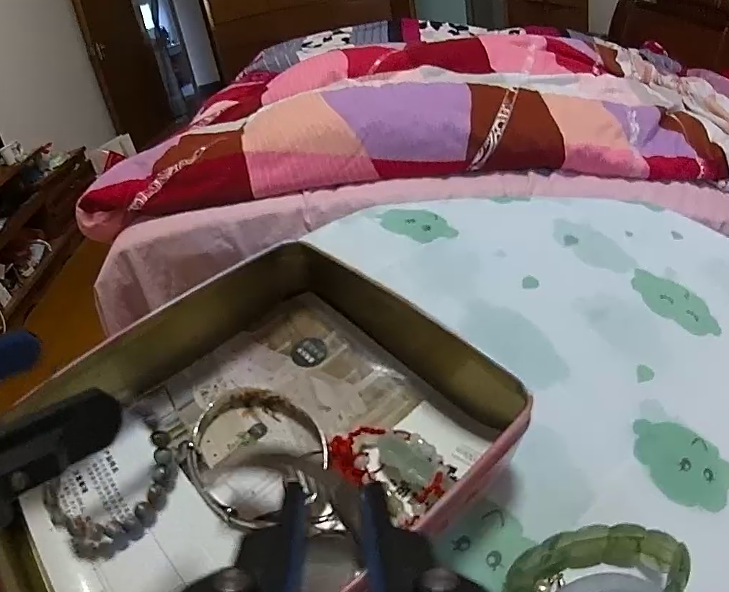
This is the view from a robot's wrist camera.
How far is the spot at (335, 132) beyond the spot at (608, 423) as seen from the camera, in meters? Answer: 0.534
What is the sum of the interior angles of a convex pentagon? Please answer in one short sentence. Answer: The interior angles of a convex pentagon add up to 540 degrees.
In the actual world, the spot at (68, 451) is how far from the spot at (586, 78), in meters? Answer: 1.164
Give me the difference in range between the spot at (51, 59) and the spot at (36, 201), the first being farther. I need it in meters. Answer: 0.488
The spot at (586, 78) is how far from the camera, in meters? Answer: 0.883
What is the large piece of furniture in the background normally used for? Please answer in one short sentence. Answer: It is normally used for sleeping.
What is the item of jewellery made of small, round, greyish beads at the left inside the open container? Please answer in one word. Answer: Bracelet
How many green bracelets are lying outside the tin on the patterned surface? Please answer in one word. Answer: One
